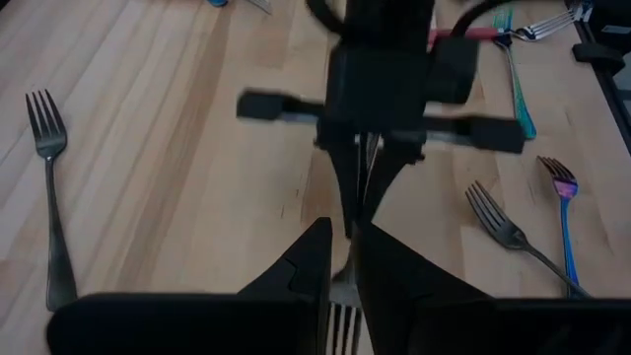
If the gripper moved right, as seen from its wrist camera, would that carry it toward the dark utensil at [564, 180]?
Yes.
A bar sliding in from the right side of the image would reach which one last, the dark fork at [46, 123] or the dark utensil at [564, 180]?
The dark fork.
